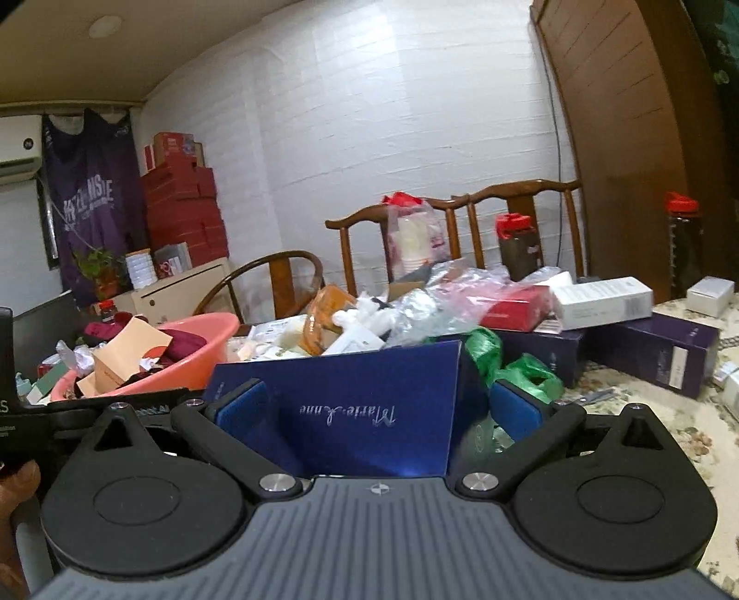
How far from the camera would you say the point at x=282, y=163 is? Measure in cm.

155.2

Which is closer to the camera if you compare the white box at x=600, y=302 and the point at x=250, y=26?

white box at x=600, y=302

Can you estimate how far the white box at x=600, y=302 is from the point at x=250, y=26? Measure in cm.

203.5

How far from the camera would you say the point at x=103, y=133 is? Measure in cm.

137.0

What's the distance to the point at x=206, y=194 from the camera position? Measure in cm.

161.4

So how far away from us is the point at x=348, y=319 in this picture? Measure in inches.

18.7

